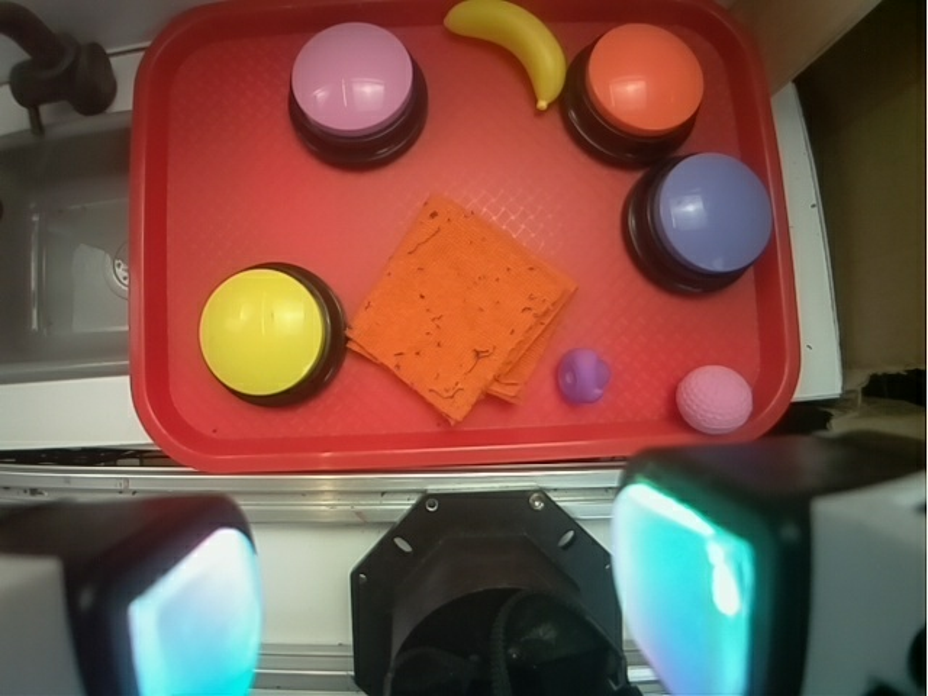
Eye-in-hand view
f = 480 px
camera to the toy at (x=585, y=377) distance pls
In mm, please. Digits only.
269
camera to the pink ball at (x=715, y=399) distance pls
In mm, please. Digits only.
260
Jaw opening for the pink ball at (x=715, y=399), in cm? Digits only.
4.0
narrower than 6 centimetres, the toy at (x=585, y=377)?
yes
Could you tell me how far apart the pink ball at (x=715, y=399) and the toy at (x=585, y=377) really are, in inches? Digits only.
2.9
